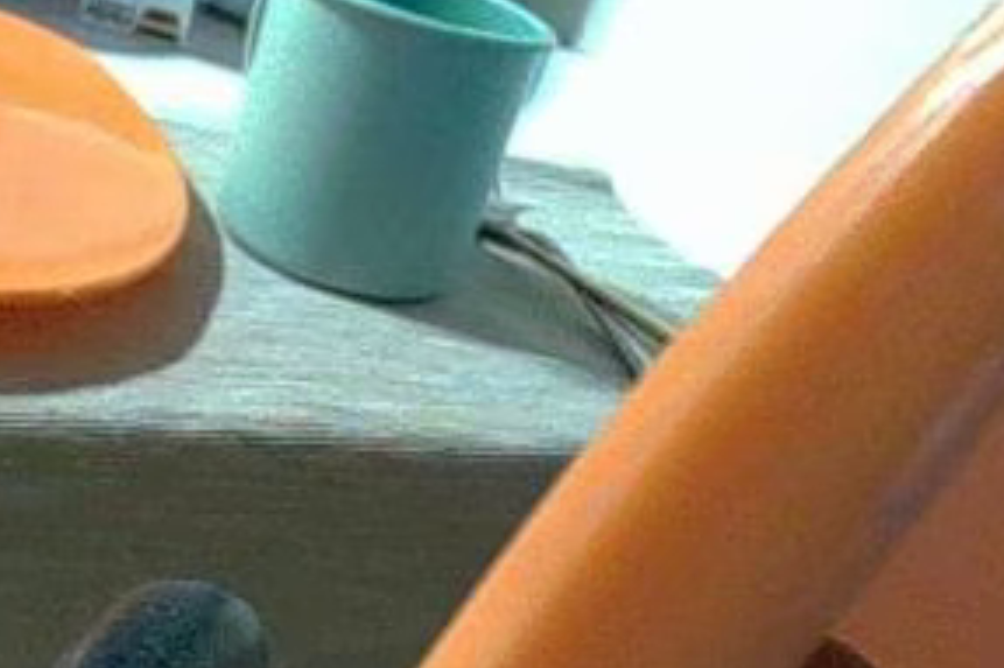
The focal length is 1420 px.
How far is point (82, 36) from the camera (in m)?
0.576
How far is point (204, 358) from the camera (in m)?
0.360
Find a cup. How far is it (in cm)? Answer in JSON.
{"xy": [390, 68], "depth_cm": 38.3}
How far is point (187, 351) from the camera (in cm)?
35.8
